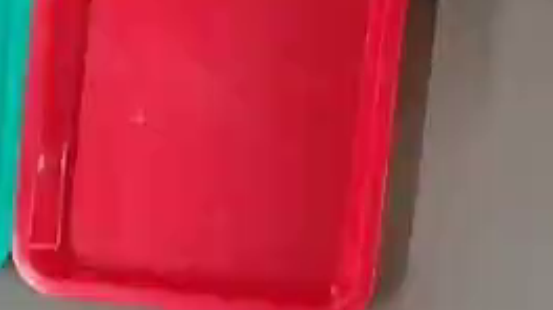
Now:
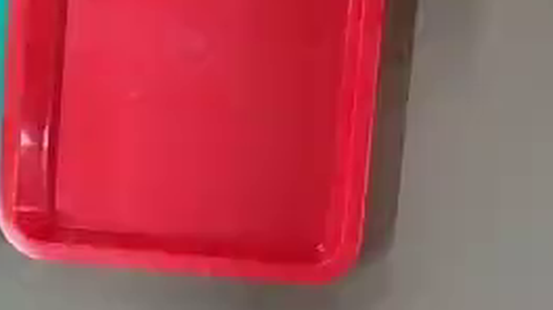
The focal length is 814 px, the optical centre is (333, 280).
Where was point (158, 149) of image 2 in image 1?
[173, 189]
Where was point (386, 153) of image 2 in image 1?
[399, 198]
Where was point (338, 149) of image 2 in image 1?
[352, 193]
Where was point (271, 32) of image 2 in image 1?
[288, 76]
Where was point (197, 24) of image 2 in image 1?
[215, 66]
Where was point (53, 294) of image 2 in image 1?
out of view
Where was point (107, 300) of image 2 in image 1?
out of view
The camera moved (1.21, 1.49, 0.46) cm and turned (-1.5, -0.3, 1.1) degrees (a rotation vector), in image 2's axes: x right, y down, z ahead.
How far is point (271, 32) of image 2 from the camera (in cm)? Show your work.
Same point in image 1: (288, 76)
Lens distortion: small
Corrected for the turn = (288, 76) rotated by (1.5, 0.3, -1.1) degrees = (288, 54)
Parallax in y = 54 - 32 = 22 px
Pixels from centre = 54 - 280 = -226 px
Depth = (focal length · move down - pixels from centre · move ahead) / parallax = (814 · 1.49 - (-226) · 0.46) / 22 = (1212.86 - (-103.96)) / 22 = 1316.82 / 22 = 59.9 cm
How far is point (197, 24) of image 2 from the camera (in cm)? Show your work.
Same point in image 1: (215, 66)
Lens distortion: small
Corrected for the turn = (215, 66) rotated by (1.5, 0.3, -1.1) degrees = (214, 46)
Parallax in y = 46 - 24 = 22 px
Pixels from centre = 46 - 280 = -234 px
Depth = (focal length · move down - pixels from centre · move ahead) / parallax = (814 · 1.49 - (-234) · 0.46) / 22 = (1212.86 - (-107.64)) / 22 = 1320.5 / 22 = 60.0 cm
